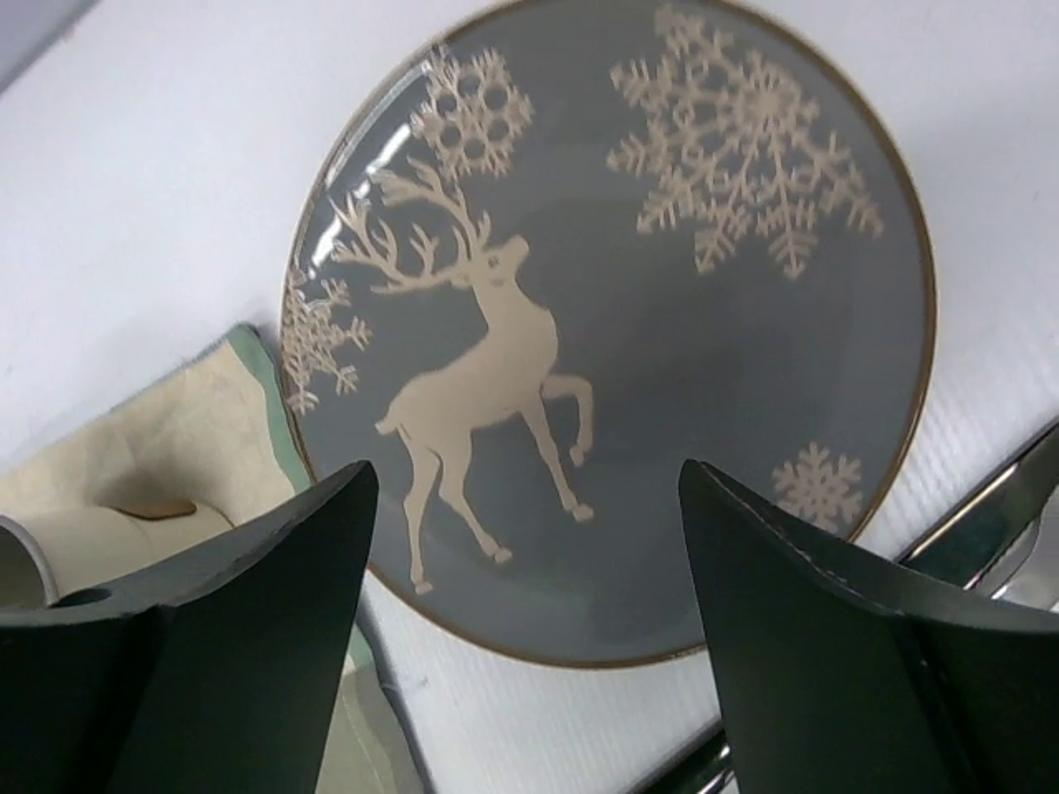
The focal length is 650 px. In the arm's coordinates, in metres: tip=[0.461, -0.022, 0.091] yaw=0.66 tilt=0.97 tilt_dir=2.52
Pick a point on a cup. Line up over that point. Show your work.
Cup: pixel (60, 553)
Going straight down, the gripper lands at: (607, 464)
Gap right in the picture ≈ -0.167 m
Gap up in the picture ≈ -0.030 m
Picture right, in the arm's axes = (cos(yaw), sin(yaw)) = (cos(0.66), sin(0.66)) = (0.790, 0.613)
Picture up, in the arm's axes = (-sin(yaw), cos(yaw)) = (-0.613, 0.790)
Move = gap right * picture right + gap up * picture up = -0.167 * (0.790, 0.613) + (-0.030) * (-0.613, 0.790) = (-0.114, -0.126) m
Goal = tip + move = (0.461, -0.022) + (-0.114, -0.126) = (0.347, -0.148) m
Length of the move = sqrt((-0.114)^2 + (-0.126)^2) = 0.170 m
Lined up to begin with (within 0.02 m)? 0.170 >= 0.02, so no
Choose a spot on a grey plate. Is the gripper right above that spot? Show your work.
Grey plate: pixel (613, 243)
Going straight down, the gripper lands at: (607, 464)
Gap right in the picture ≈ 0.003 m
Gap up in the picture ≈ 0.072 m
Picture right, in the arm's axes = (cos(yaw), sin(yaw)) = (cos(0.66), sin(0.66)) = (0.790, 0.613)
Picture up, in the arm's axes = (-sin(yaw), cos(yaw)) = (-0.613, 0.790)
Move = gap right * picture right + gap up * picture up = 0.003 * (0.790, 0.613) + 0.072 * (-0.613, 0.790) = (-0.042, 0.059) m
Goal = tip + move = (0.461, -0.022) + (-0.042, 0.059) = (0.419, 0.037) m
Length of the move = sqrt((-0.042)^2 + 0.059^2) = 0.072 m
Lined up (within 0.02 m)? 0.072 >= 0.02, so no
